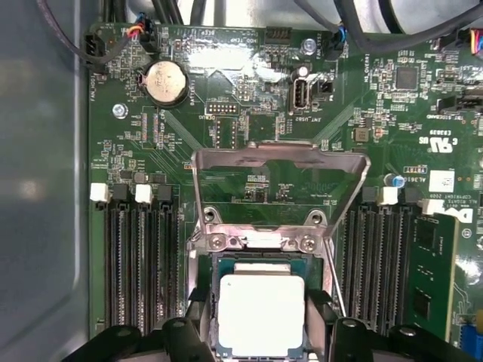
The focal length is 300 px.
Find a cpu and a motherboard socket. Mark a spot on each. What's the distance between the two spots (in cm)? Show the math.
Cpu: pixel (260, 312), depth ≈ 14.4 cm
Motherboard socket: pixel (215, 274), depth ≈ 15.5 cm
Difference in the image plane ≈ 2.7 cm
Depth difference = 15.5 - 14.4 = 1.1 cm
Straight-line distance = sqrt(difference in the image plane^2 + depth difference^2) = sqrt(2.7^2 + 1.1^2) = 2.9 cm
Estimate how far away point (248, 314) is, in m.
0.145
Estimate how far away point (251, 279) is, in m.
0.145
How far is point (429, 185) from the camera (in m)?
0.159
